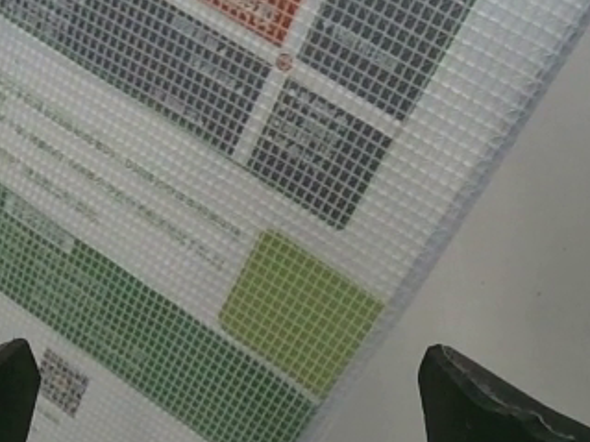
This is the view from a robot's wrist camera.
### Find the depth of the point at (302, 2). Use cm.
about 18.1 cm

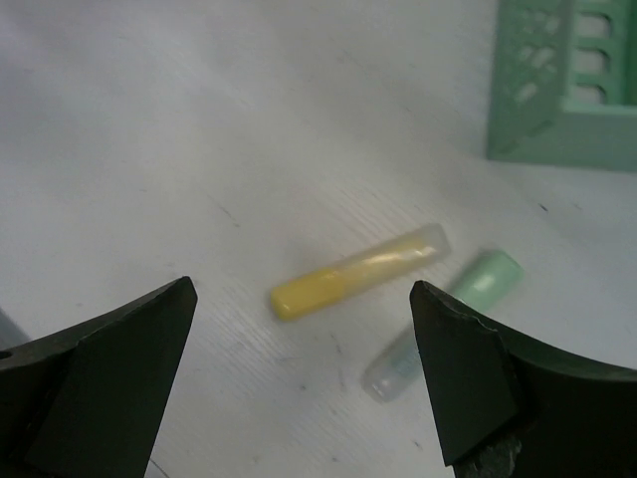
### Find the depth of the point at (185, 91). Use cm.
about 26.4 cm

